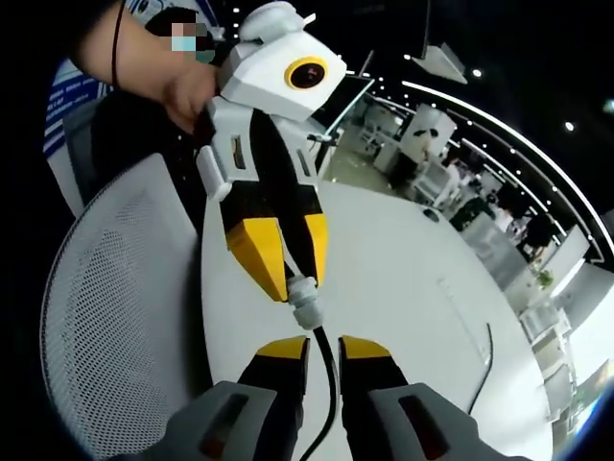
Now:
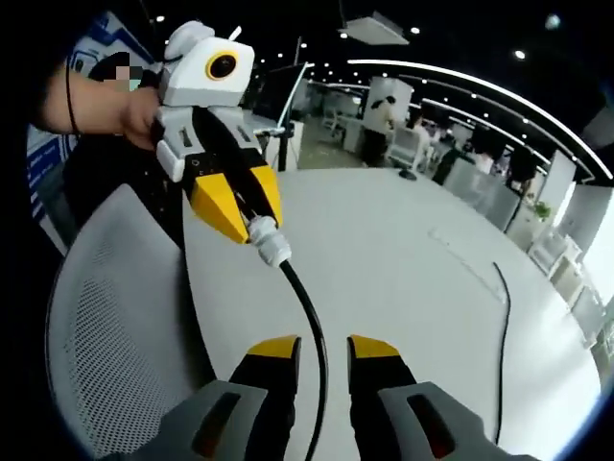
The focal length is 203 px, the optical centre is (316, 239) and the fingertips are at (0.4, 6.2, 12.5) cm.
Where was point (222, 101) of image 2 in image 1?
[290, 113]
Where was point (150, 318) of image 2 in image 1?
[154, 307]
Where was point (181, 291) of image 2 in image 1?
[190, 281]
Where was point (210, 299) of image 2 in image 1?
[220, 299]
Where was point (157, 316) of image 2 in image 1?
[162, 305]
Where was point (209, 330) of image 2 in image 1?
[212, 332]
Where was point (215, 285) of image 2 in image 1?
[228, 286]
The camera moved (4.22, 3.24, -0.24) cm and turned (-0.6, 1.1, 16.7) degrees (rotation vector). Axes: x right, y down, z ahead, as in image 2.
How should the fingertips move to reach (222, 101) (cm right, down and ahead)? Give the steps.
In image 1: (290, 113)
Lens distortion: too large to triangulate
Depth by eye ≈ 13.5 cm
Right of the camera ≈ -8.3 cm
Down from the camera ≈ -12.2 cm
Offset = (right, down, depth) − fingertips = (-8.3, -12.2, 13.5) − (0.4, 6.2, 12.5) = (-8.7, -18.4, 1.0) cm
Between the fingers? no
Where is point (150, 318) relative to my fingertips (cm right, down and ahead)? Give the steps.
In image 1: (154, 307)
Lens distortion: too large to triangulate
Depth by eye ≈ 17.4 cm
Right of the camera ≈ -20.6 cm
Down from the camera ≈ 9.8 cm
Offset = (right, down, depth) − fingertips = (-20.6, 9.8, 17.4) − (0.4, 6.2, 12.5) = (-21.0, 3.6, 4.9) cm
Between the fingers? no
